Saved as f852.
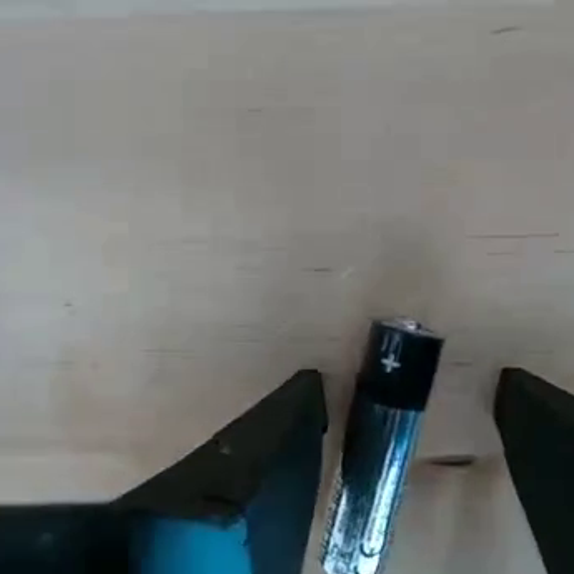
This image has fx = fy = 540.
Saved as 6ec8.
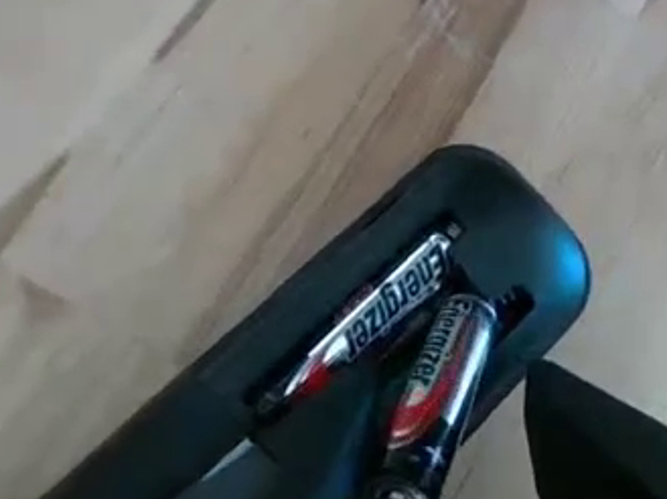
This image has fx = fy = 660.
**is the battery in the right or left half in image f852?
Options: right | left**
right

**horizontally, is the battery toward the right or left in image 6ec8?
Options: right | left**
right

